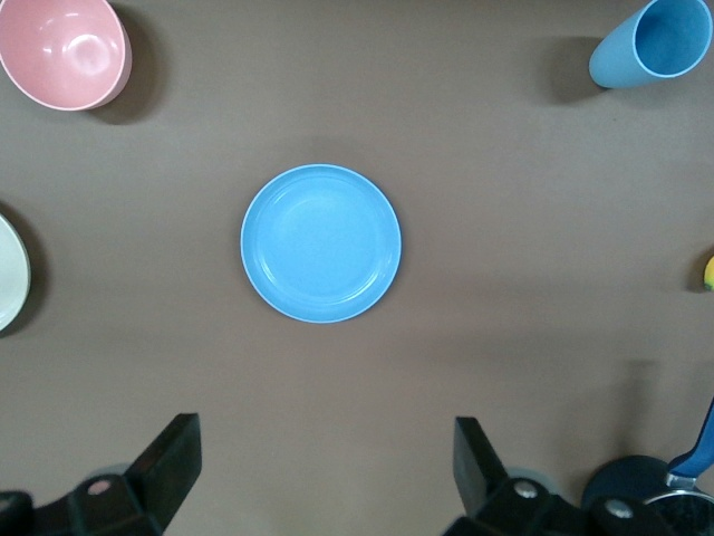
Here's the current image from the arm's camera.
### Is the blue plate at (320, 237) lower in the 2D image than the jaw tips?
no

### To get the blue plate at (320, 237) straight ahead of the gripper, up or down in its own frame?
up

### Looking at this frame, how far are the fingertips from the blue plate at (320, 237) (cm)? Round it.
40 centimetres

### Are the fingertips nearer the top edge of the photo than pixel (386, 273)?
no

